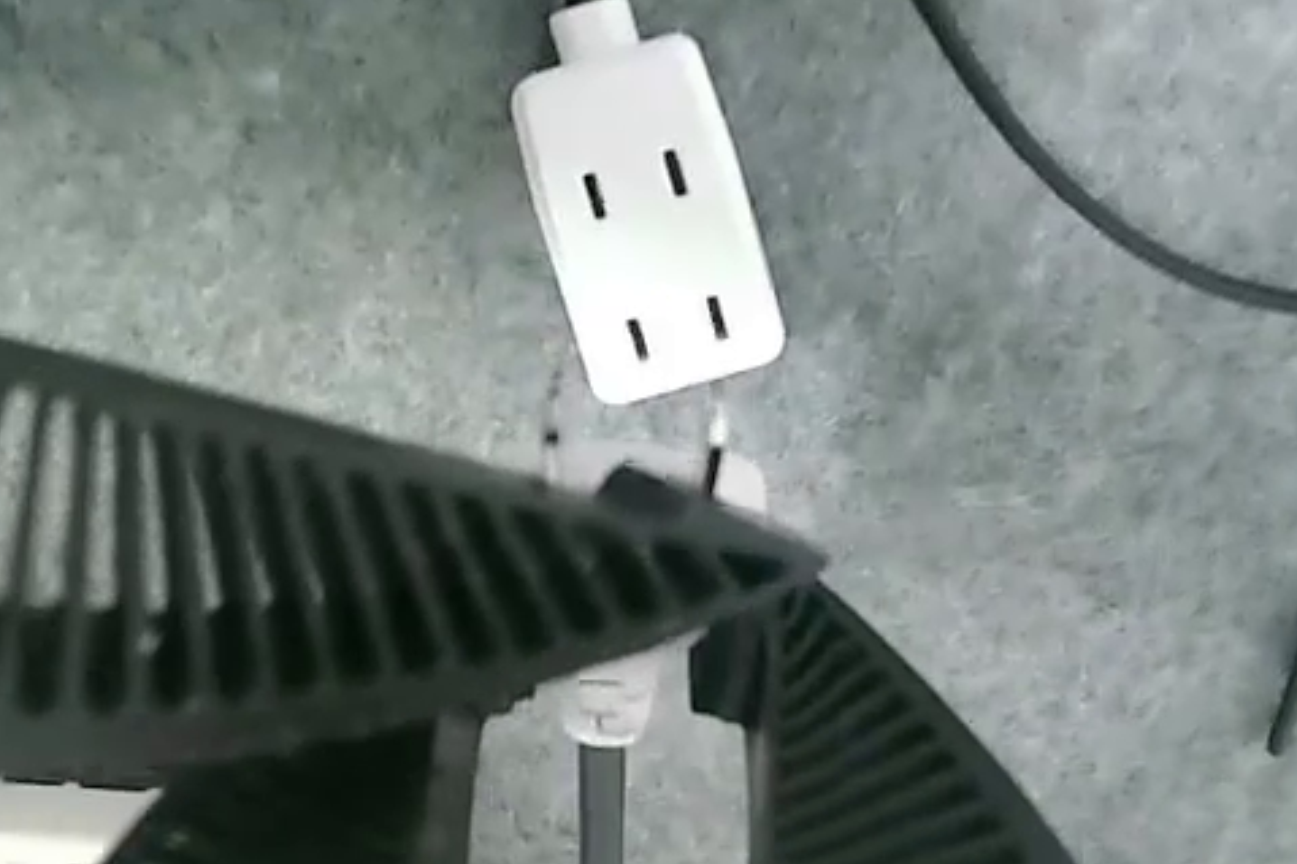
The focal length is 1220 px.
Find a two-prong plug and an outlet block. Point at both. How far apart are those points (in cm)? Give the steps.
Two-prong plug: pixel (616, 692), depth ≈ 11.9 cm
Outlet block: pixel (645, 255), depth ≈ 17.6 cm
Difference across the image ≈ 4.8 cm
Depth difference = 17.6 - 11.9 = 5.7 cm
Distance = √(difference across the image² + depth difference²) = √(4.8² + 5.7²) = 7.5 cm
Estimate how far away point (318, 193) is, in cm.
19.1
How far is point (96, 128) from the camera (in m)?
0.187
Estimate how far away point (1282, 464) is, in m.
0.214
